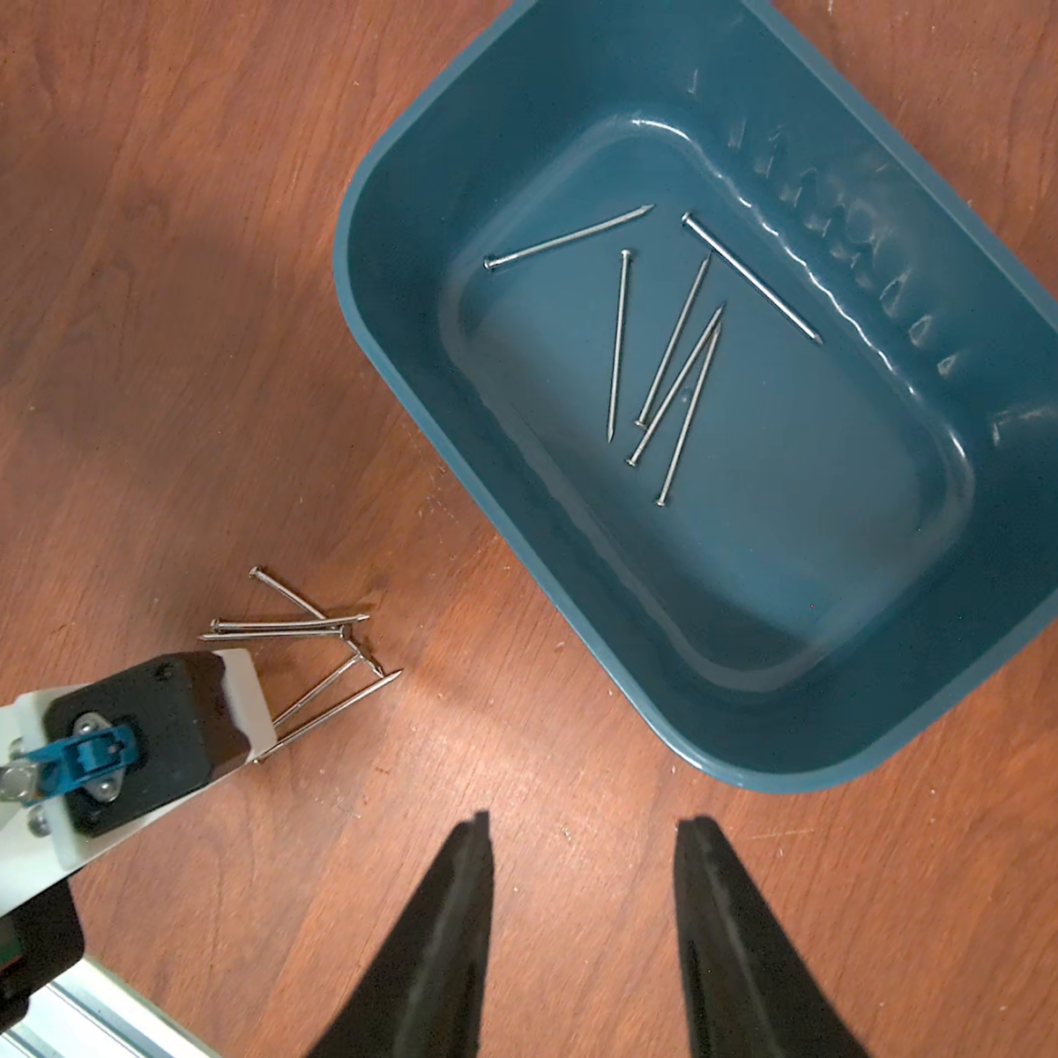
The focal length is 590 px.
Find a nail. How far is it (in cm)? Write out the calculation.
Position in the image: (690, 222)
Opposite edges: (683, 215), (820, 344)
Apparent span = √((820 - 683)² + (344 - 215)²) = 188 px
Actual span ≈ 7.4 cm
Depth = focal length · actual span / apparent span = 590 · 7.4 / 188 = 23.2 cm
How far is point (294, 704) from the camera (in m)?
0.25
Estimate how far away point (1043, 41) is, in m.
0.23
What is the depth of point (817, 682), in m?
0.22
